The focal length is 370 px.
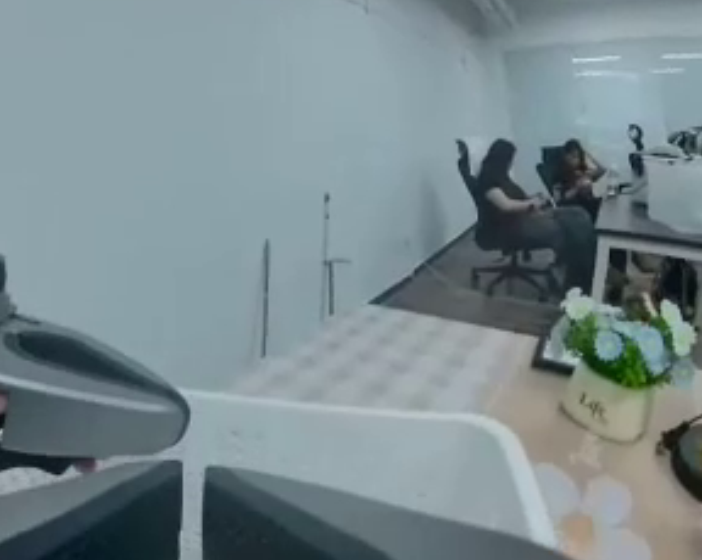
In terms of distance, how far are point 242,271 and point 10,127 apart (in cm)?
110.0

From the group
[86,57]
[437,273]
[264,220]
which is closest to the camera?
[86,57]

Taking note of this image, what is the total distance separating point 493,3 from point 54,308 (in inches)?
205.45

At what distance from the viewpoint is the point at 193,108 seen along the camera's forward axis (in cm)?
126.2

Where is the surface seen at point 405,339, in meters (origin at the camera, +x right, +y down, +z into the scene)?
(0.110, 0.117, 0.767)

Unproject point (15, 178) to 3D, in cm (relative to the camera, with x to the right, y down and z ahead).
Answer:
(-93.6, -30.8, 73.7)

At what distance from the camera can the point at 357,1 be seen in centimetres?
223.6

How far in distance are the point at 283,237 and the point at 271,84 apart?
0.75 metres

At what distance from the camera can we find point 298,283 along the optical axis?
6.469ft

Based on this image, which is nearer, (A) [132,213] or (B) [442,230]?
(A) [132,213]

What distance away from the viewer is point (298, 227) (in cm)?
190.8

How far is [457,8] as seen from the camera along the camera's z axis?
13.332ft

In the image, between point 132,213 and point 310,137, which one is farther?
point 310,137

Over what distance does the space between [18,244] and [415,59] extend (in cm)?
327.0

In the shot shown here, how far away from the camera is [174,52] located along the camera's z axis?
115.0cm

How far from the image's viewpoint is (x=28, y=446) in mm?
93

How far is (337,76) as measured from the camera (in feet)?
6.82
